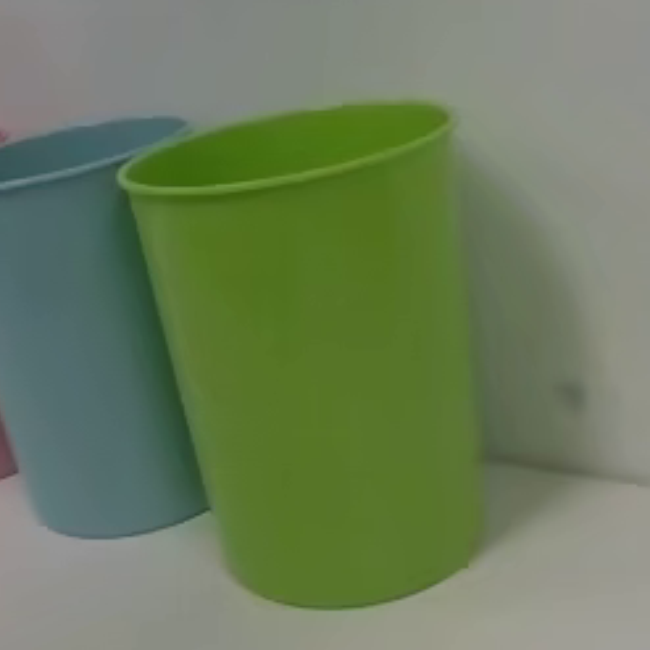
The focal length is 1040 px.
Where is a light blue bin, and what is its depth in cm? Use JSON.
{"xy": [48, 269], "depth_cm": 55.9}
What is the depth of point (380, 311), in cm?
46.4
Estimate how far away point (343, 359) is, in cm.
47.0
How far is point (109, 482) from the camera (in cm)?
61.9
